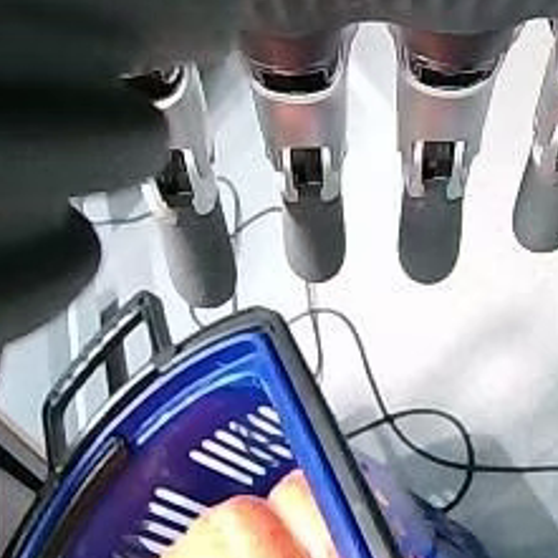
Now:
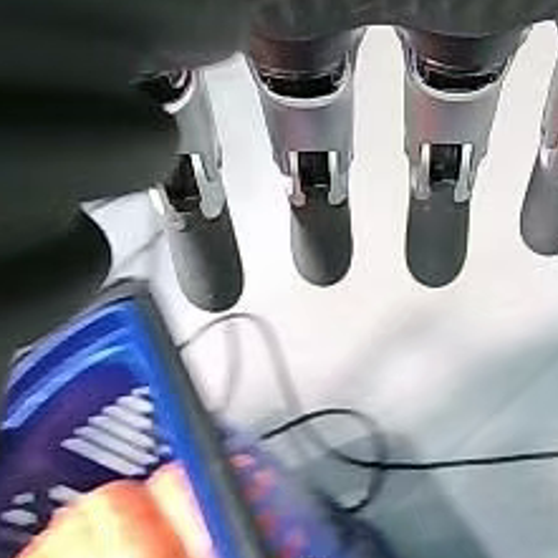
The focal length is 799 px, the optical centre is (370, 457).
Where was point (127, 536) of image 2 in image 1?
[256, 550]
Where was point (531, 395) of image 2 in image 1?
out of view
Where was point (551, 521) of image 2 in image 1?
out of view
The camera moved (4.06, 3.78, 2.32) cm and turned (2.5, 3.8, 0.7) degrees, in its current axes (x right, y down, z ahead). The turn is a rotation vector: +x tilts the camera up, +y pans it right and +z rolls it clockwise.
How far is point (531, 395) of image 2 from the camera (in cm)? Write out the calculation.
In image 1: out of view, so can't triangulate
Depth ≈ 77.9 cm
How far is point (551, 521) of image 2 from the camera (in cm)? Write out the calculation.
In image 1: out of view, so can't triangulate
Depth ≈ 70.9 cm
